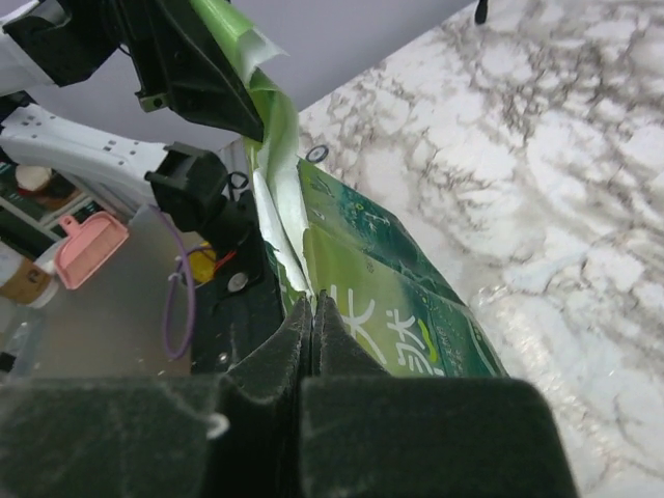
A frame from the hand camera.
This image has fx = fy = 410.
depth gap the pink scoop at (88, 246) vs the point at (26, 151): 29.0 cm
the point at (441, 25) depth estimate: 68.0 cm
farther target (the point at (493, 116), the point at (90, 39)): the point at (493, 116)
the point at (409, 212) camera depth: 45.8 cm
